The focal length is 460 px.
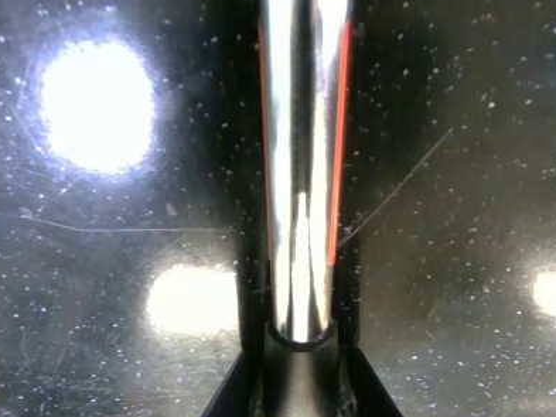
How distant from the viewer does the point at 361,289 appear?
9.2 centimetres

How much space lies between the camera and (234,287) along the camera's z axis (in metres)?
0.093

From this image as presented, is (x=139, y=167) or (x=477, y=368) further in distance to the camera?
(x=477, y=368)

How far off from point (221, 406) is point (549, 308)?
7.0 cm

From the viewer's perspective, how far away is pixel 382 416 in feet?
0.228

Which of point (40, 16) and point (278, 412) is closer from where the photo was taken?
point (40, 16)

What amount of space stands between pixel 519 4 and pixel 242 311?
2.87 inches

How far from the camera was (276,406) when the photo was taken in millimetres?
91

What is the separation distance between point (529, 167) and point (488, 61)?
0.068ft

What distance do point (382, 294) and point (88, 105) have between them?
0.209 feet

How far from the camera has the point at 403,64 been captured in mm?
69

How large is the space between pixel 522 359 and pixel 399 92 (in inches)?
2.83

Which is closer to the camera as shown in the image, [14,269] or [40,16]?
[40,16]

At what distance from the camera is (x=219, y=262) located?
3.53 inches

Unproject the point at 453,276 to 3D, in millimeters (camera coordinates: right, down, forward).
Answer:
(35, 13, 90)

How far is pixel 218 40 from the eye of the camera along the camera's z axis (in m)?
0.068

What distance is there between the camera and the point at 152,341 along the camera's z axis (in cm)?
10.2

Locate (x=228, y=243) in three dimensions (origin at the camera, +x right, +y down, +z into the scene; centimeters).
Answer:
(-0.9, 0.7, 8.8)

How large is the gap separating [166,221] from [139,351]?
36 mm

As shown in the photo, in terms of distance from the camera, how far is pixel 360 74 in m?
0.070

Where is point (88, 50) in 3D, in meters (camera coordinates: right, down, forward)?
(-0.028, -0.023, 0.069)
